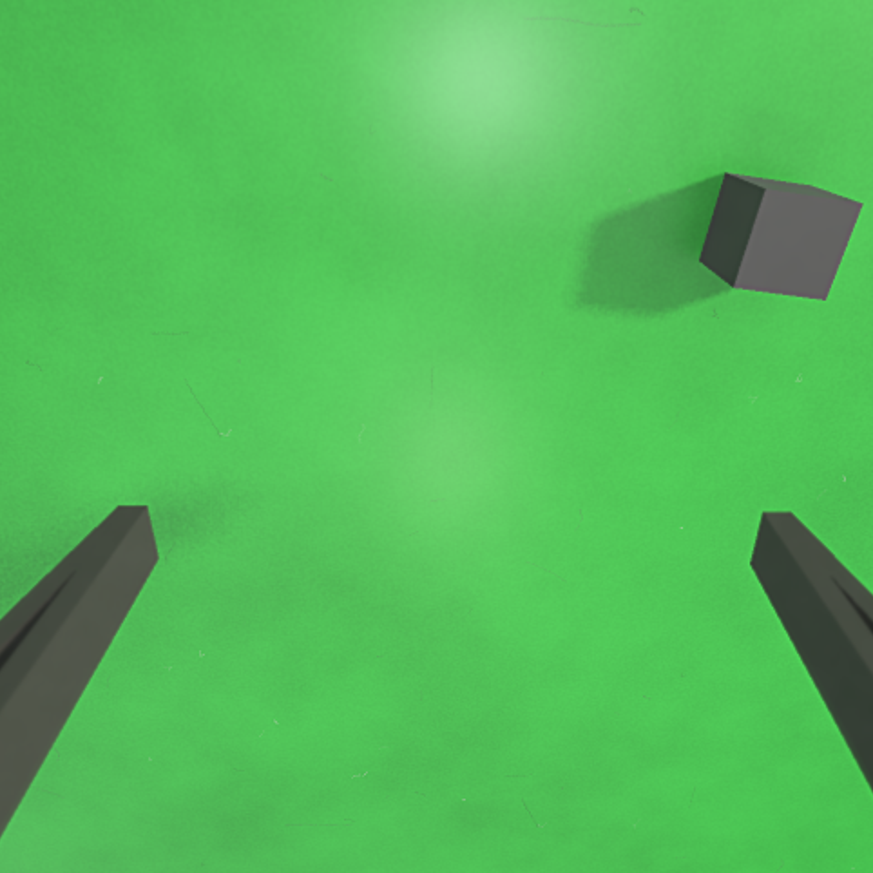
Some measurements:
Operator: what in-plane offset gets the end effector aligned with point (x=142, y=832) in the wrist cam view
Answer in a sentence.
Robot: It needs 93 millimeters to the left and 152 millimeters down.
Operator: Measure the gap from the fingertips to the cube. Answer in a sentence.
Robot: It's 74 millimeters.
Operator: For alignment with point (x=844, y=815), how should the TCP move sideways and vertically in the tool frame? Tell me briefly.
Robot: 118 millimeters to the right and 156 millimeters down, roughly.
